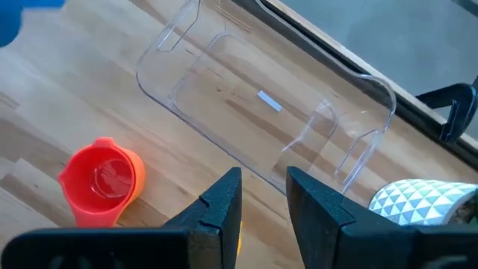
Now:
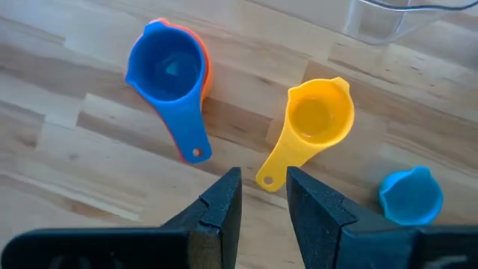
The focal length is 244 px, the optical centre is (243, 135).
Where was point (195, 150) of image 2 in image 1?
hidden
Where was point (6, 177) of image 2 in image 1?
out of view
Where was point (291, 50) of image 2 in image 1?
[212, 172]
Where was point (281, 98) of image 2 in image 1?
hidden
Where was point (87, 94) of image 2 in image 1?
[20, 159]
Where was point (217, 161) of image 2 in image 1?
hidden
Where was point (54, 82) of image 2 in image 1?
out of view
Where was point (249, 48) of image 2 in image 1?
[178, 161]
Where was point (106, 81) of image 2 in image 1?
[43, 152]
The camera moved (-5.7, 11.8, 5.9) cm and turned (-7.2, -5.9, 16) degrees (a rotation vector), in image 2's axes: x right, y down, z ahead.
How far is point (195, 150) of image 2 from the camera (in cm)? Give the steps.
Match in image 1: hidden, so can't triangulate
Depth by eye ≈ 25.1 cm
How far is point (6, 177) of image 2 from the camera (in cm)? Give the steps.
Match in image 1: out of view, so can't triangulate
Depth by eye ≈ 30.5 cm
